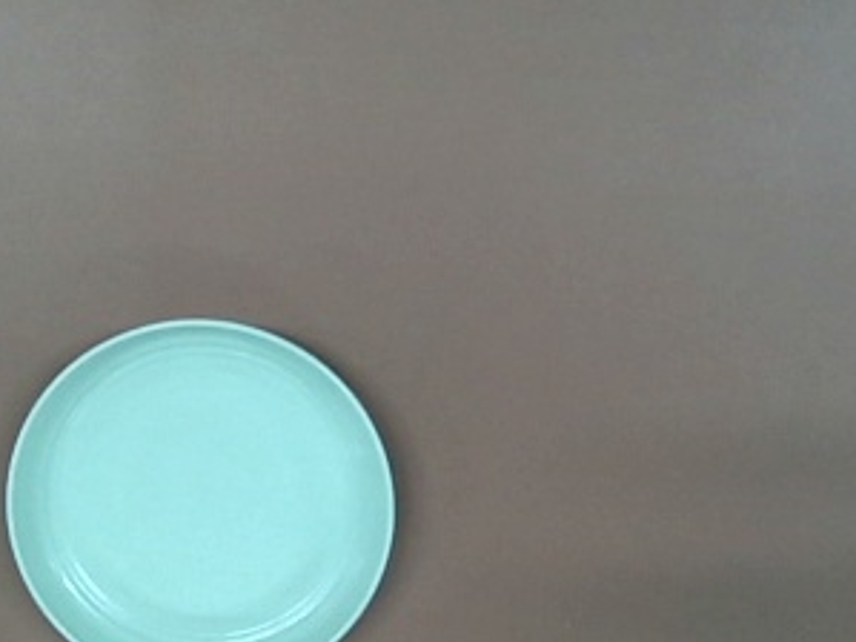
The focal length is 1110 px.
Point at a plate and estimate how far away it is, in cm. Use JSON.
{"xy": [198, 491], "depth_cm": 58.5}
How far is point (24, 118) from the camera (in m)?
0.555
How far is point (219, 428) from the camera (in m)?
0.579
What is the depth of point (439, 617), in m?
0.602
